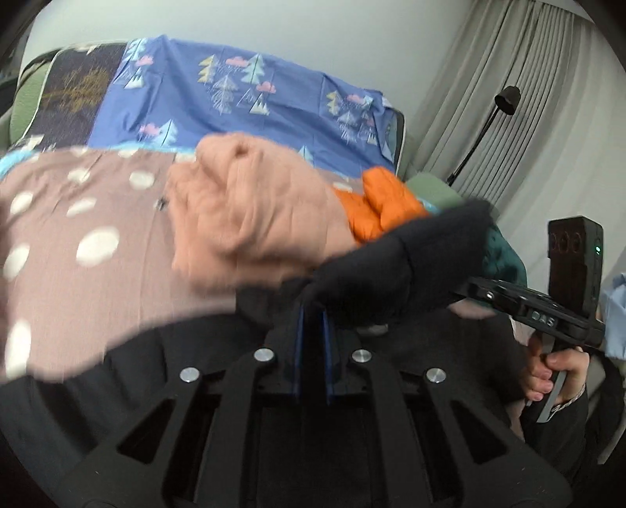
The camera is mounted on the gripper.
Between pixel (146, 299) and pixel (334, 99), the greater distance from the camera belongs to pixel (334, 99).
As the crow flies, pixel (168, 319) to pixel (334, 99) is 113.8 cm.
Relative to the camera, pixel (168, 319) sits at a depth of 19.4 cm.
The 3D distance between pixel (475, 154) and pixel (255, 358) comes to 149.9 cm.
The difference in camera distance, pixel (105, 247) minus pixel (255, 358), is 15.4 cm.
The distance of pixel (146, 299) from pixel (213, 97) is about 87.4 cm.
